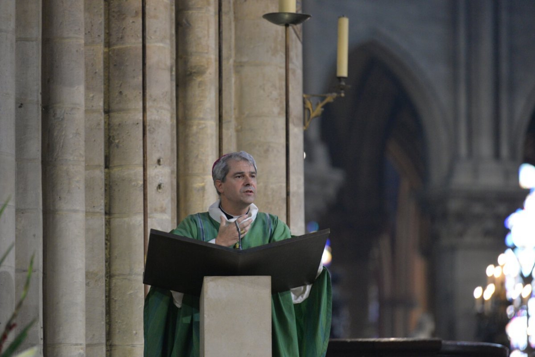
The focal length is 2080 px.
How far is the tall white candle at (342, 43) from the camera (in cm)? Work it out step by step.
Edge pixels: (343, 16), (342, 77)
Actual size ≈ 39.0 cm
Apparent size = √((343 - 342)² + (77 - 16)²) = 61 px
Depth = focal length · actual size / apparent size = 2080 · 39.0 / 61 = 1329.8 cm
